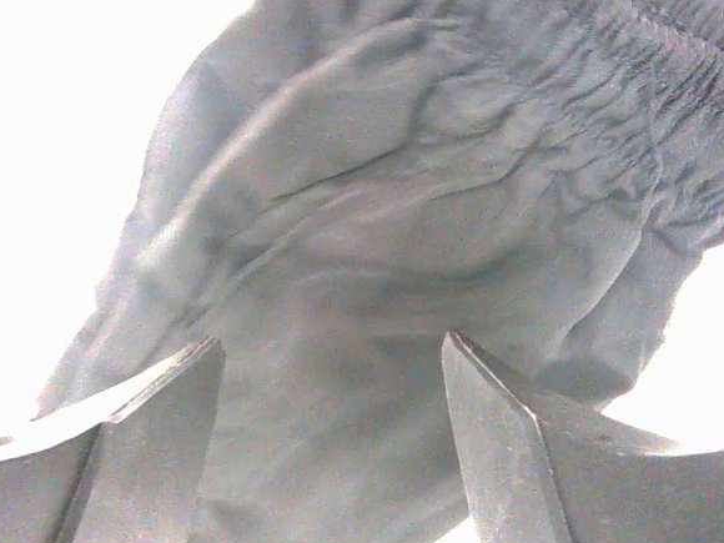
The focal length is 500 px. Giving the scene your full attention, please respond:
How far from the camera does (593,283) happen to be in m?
0.161

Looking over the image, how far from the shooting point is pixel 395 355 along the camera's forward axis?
0.615ft

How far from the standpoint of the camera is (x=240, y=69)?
17.3cm

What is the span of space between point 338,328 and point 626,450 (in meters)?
0.133

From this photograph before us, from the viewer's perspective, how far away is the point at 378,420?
0.198 metres

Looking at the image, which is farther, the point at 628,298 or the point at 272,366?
the point at 272,366

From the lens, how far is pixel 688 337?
0.559 feet

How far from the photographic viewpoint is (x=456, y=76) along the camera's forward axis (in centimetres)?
14.9

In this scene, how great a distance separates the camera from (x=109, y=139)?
0.254 m

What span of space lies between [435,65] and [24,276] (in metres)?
0.314

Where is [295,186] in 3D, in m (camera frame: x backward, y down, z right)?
(-0.176, -0.030, -0.024)

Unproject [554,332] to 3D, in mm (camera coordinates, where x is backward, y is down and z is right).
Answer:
(-167, 21, 65)

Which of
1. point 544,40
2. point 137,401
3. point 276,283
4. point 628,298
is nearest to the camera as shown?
point 137,401

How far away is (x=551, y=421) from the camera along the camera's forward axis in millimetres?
81

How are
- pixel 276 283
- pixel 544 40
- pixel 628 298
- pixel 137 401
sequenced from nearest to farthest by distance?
pixel 137 401 → pixel 544 40 → pixel 628 298 → pixel 276 283

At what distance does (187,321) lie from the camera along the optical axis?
8.24 inches

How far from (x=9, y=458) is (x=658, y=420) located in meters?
0.200

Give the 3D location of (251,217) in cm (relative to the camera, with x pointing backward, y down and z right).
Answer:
(-18.5, -2.0, -4.2)

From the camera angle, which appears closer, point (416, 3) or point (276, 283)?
point (416, 3)

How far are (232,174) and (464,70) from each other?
0.086 meters

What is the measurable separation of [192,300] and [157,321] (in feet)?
0.072

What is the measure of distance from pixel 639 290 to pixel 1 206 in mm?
361
